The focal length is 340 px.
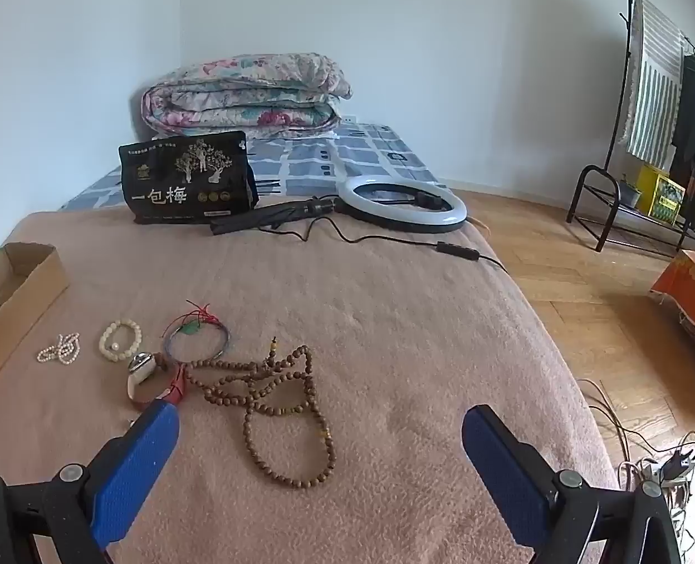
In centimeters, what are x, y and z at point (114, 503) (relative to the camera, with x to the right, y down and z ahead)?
(-5.3, 5.1, 5.3)

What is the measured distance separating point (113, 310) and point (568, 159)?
2265 mm

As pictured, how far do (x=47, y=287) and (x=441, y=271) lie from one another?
55.7 centimetres

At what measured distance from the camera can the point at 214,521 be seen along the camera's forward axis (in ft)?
0.61

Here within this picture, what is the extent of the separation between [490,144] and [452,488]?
1.83 m

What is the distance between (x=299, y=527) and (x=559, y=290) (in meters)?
1.22

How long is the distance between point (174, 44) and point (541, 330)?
1747 mm

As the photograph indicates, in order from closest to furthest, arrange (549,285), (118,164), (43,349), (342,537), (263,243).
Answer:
(342,537) < (43,349) < (263,243) < (118,164) < (549,285)

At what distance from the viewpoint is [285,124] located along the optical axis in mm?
1107

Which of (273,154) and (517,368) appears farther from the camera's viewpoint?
(273,154)

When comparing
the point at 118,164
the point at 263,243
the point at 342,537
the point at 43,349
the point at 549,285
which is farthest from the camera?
the point at 549,285

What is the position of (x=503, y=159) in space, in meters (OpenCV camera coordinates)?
(0.882, -0.692, 1.697)

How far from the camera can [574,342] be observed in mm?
869

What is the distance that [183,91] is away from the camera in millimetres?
967

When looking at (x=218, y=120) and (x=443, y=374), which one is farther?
(x=218, y=120)

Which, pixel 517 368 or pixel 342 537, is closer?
pixel 342 537

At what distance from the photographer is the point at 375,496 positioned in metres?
0.22

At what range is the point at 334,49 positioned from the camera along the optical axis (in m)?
1.34

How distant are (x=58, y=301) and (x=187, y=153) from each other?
0.30 m

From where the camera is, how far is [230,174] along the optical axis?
1.646ft

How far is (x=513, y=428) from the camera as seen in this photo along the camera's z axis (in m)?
0.28

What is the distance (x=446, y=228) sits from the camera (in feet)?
1.90

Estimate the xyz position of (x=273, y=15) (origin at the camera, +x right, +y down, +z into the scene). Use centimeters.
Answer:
(-30.7, -124.9, 120.7)
